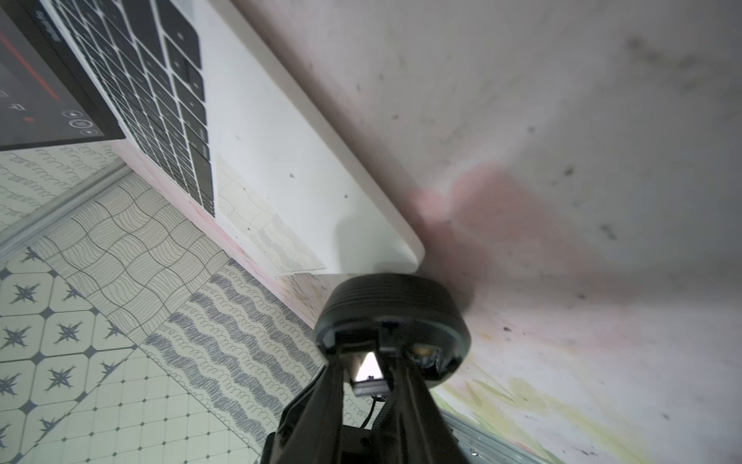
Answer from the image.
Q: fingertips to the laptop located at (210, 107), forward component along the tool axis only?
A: 4.8 centimetres more.
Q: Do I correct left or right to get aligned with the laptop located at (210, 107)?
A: Left, I think.
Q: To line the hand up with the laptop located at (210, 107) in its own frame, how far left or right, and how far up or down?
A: You'd move 6.3 centimetres to the left and 8.1 centimetres up.
